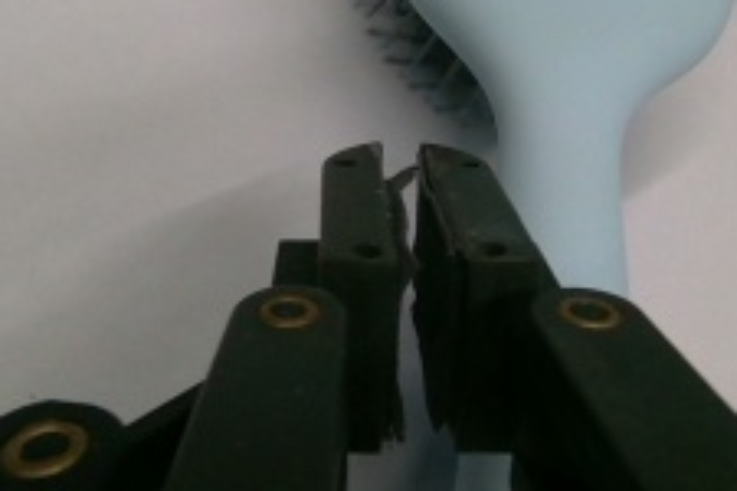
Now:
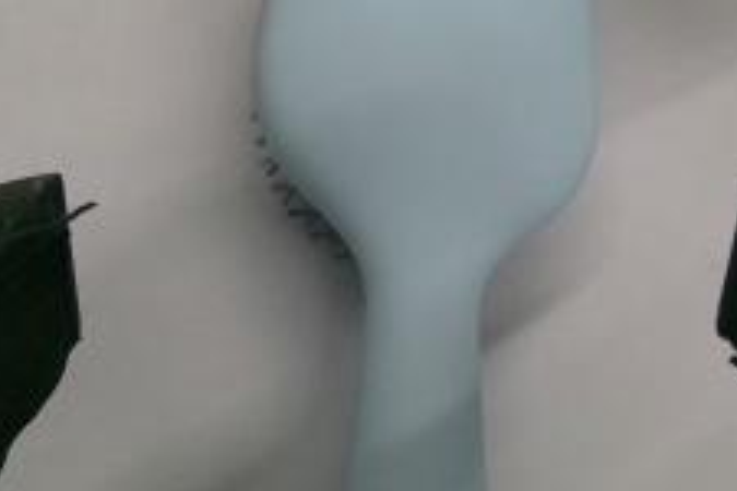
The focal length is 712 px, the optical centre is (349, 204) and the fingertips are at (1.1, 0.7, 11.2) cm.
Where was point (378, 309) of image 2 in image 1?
[519, 146]
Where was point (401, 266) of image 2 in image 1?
[544, 102]
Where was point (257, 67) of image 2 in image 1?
out of view
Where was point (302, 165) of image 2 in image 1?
out of view
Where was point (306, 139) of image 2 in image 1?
out of view
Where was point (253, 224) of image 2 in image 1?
[350, 71]
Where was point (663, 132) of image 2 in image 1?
out of view
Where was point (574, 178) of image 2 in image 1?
[715, 29]
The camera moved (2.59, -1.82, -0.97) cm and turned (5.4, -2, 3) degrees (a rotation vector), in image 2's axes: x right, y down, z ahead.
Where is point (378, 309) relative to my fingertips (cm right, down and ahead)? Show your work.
In image 1: (519, 146)
Lens distortion: small
Corrected for the turn = (519, 146) rotated by (-5.4, 2, -3) degrees = (543, 203)
Shift in x = 543 - 378 = 165 px
Pixels from centre = 543 - 349 = 194 px
Depth = (focal length × move right - pixels from centre × move ahead) / shift = (712 × 2.59 - 194 × (-0.97)) / 165 = (1844.08 - (-188.18)) / 165 = 2032.26 / 165 = 12.3 cm
Right of the camera = (x - centre x) × depth / focal length = (378 - 349) × 12.3 / 712 = 0.5 cm
Down from the camera = (y - centre y) × depth / focal length = (309 - 204) × 12.3 / 712 = 1.8 cm
From the fingertips = (right, down, depth) - fingertips = (0.5, 1.8, 12.3) - (1.1, 0.7, 11.2) = (-0.6, 1.1, 1.1) cm
Between the fingers? maybe
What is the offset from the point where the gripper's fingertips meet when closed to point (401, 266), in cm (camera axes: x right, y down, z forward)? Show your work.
In image 1: (544, 102)
Lens distortion: small
Corrected for the turn = (544, 102) rotated by (-5.4, 2, -3) degrees = (565, 158)
Shift in x = 565 - 401 = 164 px
Pixels from centre = 565 - 349 = 216 px
Depth = (focal length × move right - pixels from centre × move ahead) / shift = (712 × 2.59 - 216 × (-0.97)) / 164 = (1844.08 - (-209.52)) / 164 = 2053.6 / 164 = 12.5 cm
Right of the camera = (x - centre x) × depth / focal length = (401 - 349) × 12.5 / 712 = 0.9 cm
Down from the camera = (y - centre y) × depth / focal length = (266 - 204) × 12.5 / 712 = 1.1 cm
From the fingertips = (right, down, depth) - fingertips = (0.9, 1.1, 12.5) - (1.1, 0.7, 11.2) = (-0.2, 0.4, 1.3) cm
Between the fingers? maybe
